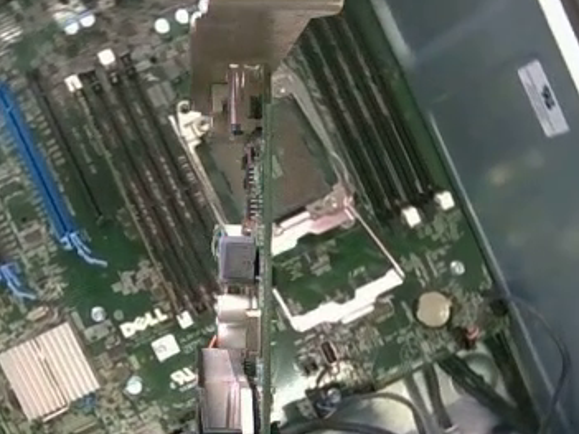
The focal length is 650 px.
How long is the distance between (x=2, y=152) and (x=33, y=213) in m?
0.038

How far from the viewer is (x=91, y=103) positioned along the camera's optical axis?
351mm

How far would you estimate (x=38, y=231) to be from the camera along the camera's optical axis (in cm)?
34.5

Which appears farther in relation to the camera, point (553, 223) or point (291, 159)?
point (291, 159)

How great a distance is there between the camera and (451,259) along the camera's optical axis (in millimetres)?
384

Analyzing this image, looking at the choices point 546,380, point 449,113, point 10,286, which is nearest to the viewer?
point 10,286

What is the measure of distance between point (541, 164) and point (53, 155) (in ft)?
0.794

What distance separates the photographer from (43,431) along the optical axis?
0.341 m

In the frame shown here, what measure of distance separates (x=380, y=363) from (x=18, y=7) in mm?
285

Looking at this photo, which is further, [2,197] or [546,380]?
[546,380]

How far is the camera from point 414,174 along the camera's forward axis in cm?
38.1

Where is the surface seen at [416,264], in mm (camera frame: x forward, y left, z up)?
(381, -71, -28)

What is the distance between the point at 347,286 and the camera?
374mm

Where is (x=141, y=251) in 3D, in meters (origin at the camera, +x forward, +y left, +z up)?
(0.354, 0.082, -0.019)

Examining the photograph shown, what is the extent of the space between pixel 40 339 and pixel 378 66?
0.790 feet

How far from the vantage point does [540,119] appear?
28.3cm

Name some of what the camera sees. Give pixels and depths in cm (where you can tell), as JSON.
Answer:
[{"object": "gpu", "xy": [254, 353]}, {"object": "CPU socket", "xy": [309, 197], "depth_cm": 36.9}]

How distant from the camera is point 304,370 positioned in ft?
1.199
